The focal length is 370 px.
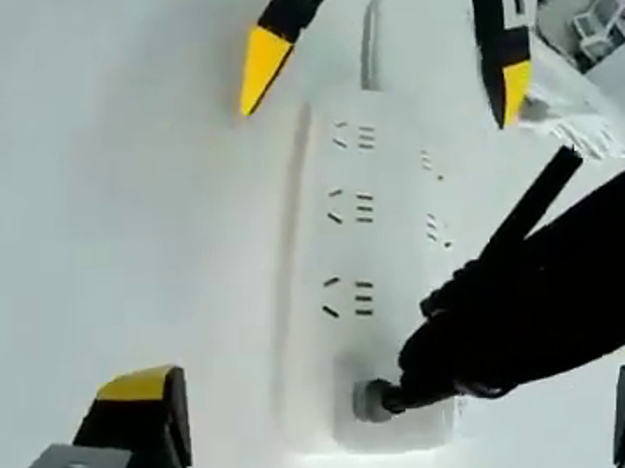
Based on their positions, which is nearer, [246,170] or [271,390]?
[271,390]

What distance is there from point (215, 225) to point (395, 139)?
0.11m

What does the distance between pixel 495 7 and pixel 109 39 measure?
238 mm

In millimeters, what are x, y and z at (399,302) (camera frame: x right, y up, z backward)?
(39, -32, -165)

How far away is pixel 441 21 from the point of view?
361mm

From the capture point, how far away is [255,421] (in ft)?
0.50

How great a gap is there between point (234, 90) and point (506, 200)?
8.84 inches

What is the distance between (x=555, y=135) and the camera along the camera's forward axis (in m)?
0.36

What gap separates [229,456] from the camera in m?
0.14

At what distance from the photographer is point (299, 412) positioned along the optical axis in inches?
6.16

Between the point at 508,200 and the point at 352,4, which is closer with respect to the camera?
the point at 508,200

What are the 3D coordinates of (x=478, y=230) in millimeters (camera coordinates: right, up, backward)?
(118, 2, -246)

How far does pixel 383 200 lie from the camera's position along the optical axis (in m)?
0.19

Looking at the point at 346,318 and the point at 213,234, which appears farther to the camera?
the point at 213,234

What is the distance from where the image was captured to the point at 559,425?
203 millimetres

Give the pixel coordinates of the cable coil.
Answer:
(601, 276)

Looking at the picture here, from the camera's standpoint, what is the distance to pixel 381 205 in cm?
18.5

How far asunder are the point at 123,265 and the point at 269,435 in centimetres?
10.0

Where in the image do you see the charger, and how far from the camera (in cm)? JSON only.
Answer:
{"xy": [369, 402], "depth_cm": 14.8}
